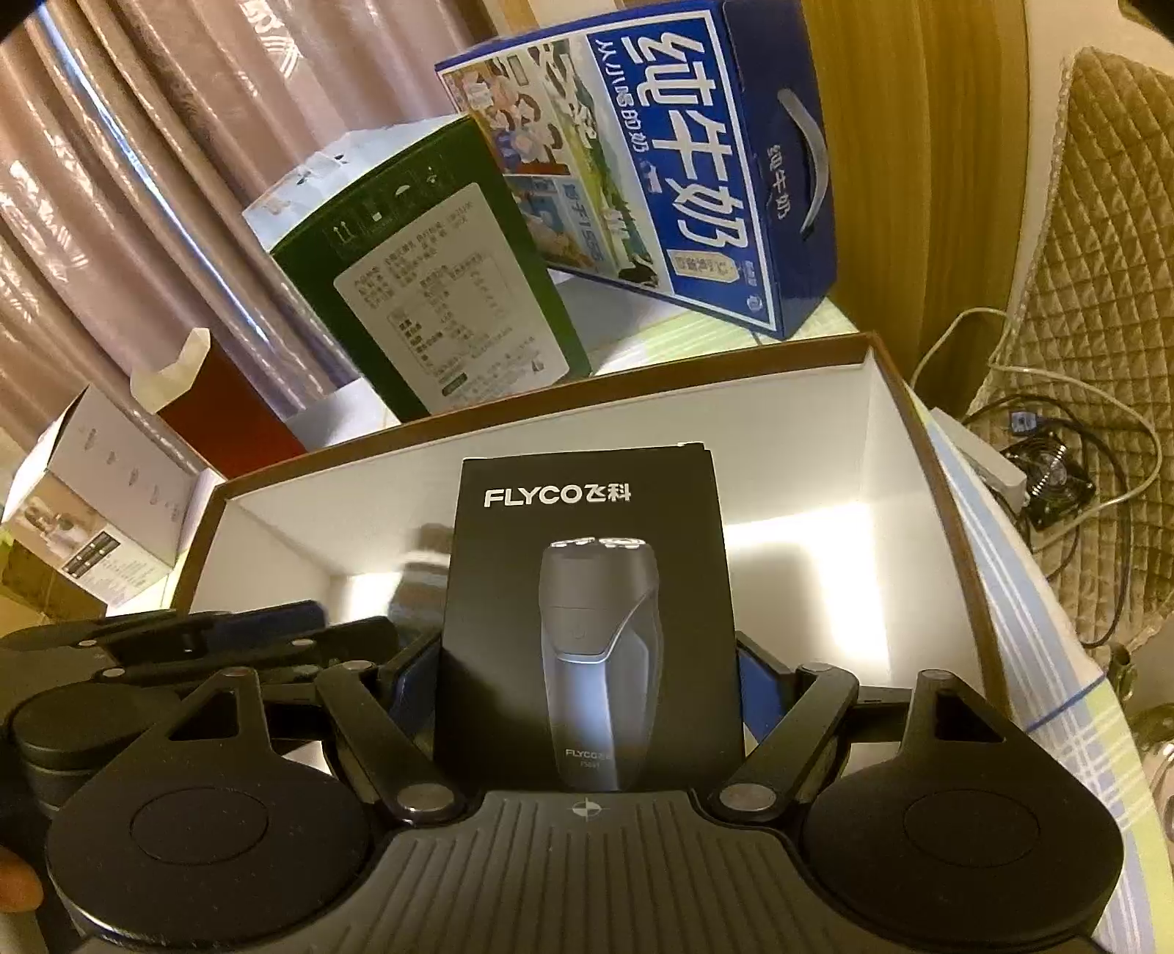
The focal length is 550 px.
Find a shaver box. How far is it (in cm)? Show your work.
Pixel: (588, 601)
Edge pixels: (444, 623), (731, 615)
Span in pixels = √((731 − 444)² + (623 − 615)²) = 287 px
Actual span ≈ 6.9 cm
Depth = focal length × actual span ÷ span in pixels = 550 × 6.9 ÷ 287 = 13.2 cm
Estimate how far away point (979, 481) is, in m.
0.243
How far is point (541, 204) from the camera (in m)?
0.404
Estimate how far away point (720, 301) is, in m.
0.353
